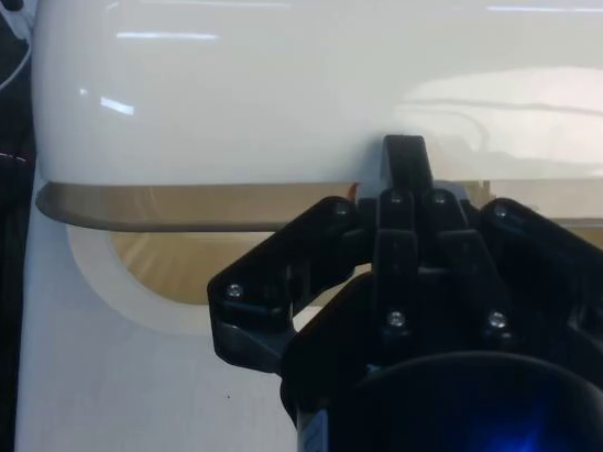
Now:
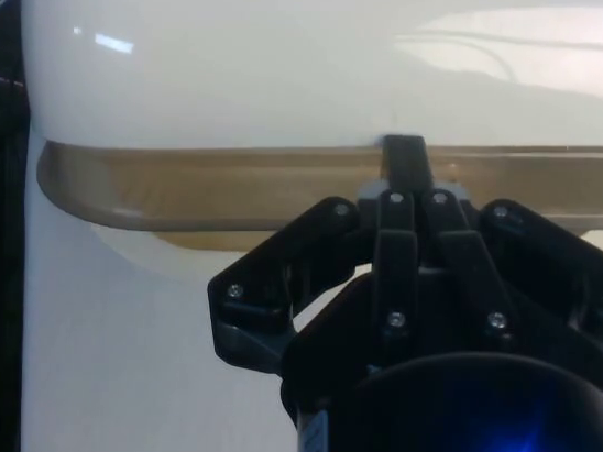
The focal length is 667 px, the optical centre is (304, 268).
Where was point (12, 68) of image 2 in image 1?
[16, 144]
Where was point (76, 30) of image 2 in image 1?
[82, 91]
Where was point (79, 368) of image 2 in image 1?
[72, 433]
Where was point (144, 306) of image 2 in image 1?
[139, 368]
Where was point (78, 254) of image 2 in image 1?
[75, 317]
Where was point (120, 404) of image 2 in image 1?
out of view
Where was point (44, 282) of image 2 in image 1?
[40, 344]
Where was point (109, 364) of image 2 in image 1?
[102, 428]
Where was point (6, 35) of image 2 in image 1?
[10, 113]
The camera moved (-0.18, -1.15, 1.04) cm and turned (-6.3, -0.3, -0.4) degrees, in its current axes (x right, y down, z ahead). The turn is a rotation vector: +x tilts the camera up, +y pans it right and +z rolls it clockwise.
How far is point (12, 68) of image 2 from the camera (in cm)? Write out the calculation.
In image 1: (16, 144)
Lens distortion: small
With the camera's turn undone = (16, 144) rotated by (6.3, 0.3, 0.4) degrees = (14, 65)
Shift in y = 65 − 68 = -3 px, too small to triangulate
Estimated depth ≈ 126.2 cm
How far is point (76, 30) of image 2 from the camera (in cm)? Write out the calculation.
In image 1: (82, 91)
Lens distortion: small
With the camera's turn undone = (82, 91) rotated by (6.3, 0.3, 0.4) degrees = (79, 9)
Shift in y = 9 − 30 = -21 px
Pixels from centre = 9 − 268 = -259 px
Depth = (focal length × move down − pixels from centre × move ahead) ÷ shift = (667 × (-1.15) − (-259) × 1.04) ÷ (-21) = (-767.05 − (-269.36)) ÷ (-21) = -497.69 ÷ (-21) = 23.7 cm
